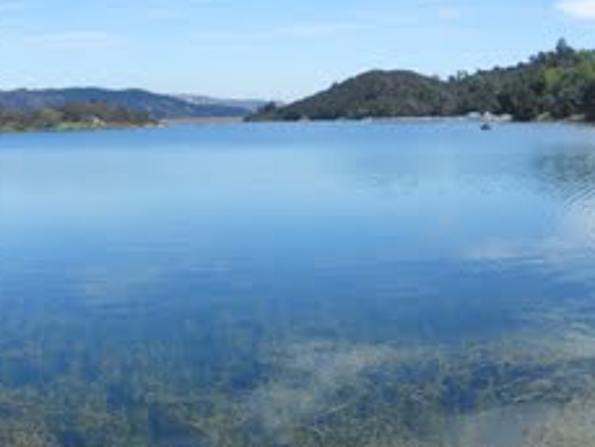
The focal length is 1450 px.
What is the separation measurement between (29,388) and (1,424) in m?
0.98

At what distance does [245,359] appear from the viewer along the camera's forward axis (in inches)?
378

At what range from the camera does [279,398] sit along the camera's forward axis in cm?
837

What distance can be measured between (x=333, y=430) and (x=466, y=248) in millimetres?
9897

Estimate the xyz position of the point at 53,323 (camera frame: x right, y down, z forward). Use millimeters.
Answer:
(-1798, 753, 10831)

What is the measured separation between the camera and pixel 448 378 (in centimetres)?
928

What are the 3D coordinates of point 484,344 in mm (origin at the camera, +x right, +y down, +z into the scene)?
(1201, 823, 10617)

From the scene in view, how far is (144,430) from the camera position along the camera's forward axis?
738cm

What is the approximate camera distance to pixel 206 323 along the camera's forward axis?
11170 millimetres

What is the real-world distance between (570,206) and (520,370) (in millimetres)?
14690

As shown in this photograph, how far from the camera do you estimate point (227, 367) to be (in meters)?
9.30

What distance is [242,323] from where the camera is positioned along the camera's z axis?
11.2 m

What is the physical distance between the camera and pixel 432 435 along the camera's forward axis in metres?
7.69

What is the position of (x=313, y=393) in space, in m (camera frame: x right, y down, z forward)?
(0.06, 0.97, 8.59)

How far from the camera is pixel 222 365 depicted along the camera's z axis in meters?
9.38
